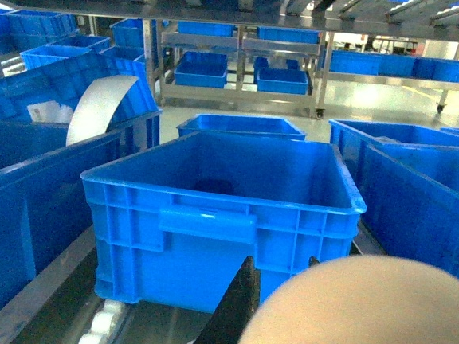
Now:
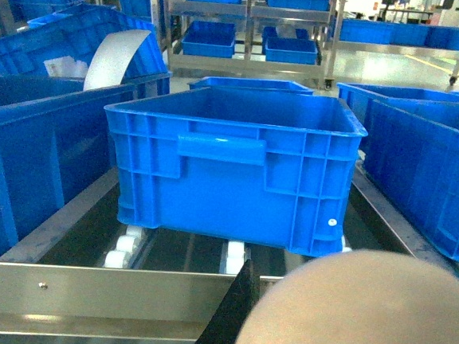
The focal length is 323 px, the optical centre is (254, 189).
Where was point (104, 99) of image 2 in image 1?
[85, 154]
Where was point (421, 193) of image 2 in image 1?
[422, 254]
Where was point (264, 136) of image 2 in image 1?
[254, 211]
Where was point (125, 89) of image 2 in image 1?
[110, 138]
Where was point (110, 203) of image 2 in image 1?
[87, 269]
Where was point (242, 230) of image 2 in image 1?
hidden
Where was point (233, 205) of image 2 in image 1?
[221, 281]
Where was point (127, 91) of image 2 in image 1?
[113, 140]
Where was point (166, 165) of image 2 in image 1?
[148, 237]
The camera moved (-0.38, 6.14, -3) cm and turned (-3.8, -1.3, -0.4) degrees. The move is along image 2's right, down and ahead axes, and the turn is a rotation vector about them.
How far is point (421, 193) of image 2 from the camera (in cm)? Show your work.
Same point in image 1: (422, 254)
Lens distortion: small
With the camera's turn undone = (422, 254) rotated by (3.8, 1.3, 0.4) degrees = (429, 234)
Shift in y = 234 - 193 = 41 px
Pixels from centre = 234 - 189 = 45 px
Depth = (focal length * move down - pixels from centre * move ahead) / shift = (323 * 6.14 - 45 * (-3)) / 41 = (1983.22 - (-135)) / 41 = 2118.22 / 41 = 51.7 cm
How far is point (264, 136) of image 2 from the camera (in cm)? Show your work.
Same point in image 1: (254, 211)
Lens distortion: small
With the camera's turn undone = (254, 211) rotated by (3.8, 1.3, 0.4) degrees = (261, 190)
Shift in y = 190 - 136 = 54 px
Pixels from centre = 190 - 189 = 1 px
Depth = (focal length * move down - pixels from centre * move ahead) / shift = (323 * 6.14 - 1 * (-3)) / 54 = (1983.22 - (-3)) / 54 = 1986.22 / 54 = 36.8 cm
